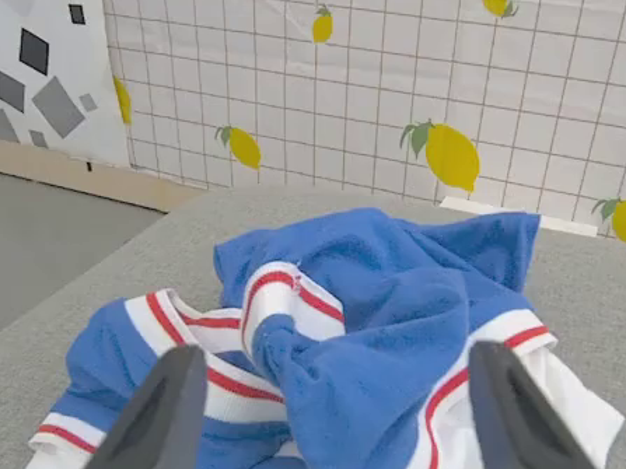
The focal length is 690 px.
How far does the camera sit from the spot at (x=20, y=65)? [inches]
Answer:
49.4
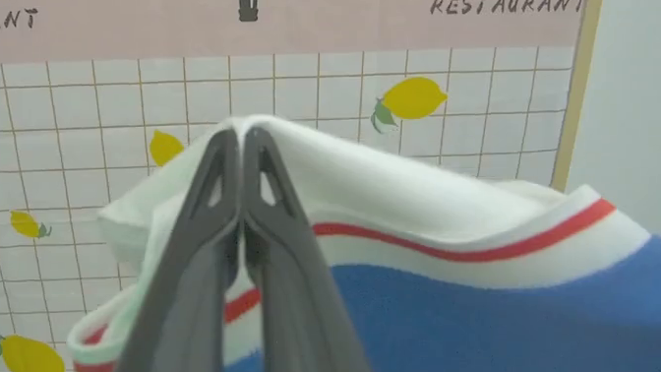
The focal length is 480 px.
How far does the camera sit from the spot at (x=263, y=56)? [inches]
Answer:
20.0
